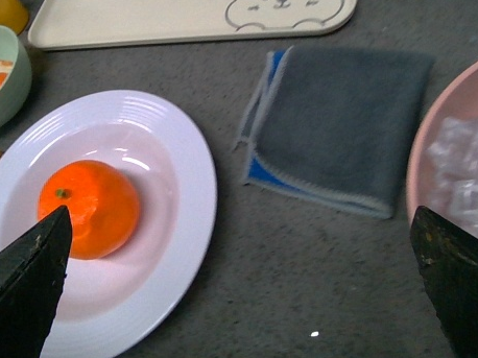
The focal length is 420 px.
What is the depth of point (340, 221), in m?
0.290
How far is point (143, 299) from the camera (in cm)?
27.6
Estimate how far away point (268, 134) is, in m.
0.328
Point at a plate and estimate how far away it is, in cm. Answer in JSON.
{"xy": [118, 295], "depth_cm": 29.6}
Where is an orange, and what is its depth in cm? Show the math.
Position in the image: (99, 196)
Endpoints: (57, 170), (122, 243)
Span in the image = √((122 - 57)² + (243 - 170)²) = 98 px
Physical span ≈ 7.4 cm
Depth = focal length × physical span / span in the image = 420 × 7.4 / 98 = 31.7 cm
